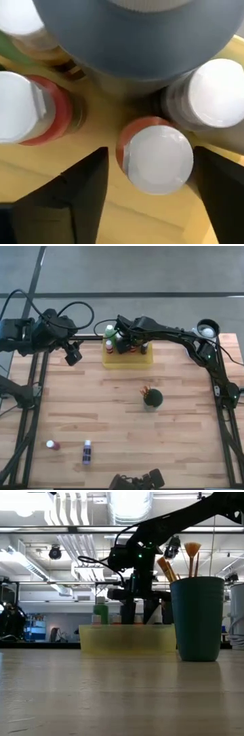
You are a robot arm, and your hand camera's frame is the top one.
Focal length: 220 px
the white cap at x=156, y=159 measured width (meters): 0.026
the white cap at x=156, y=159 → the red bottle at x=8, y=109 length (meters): 0.056
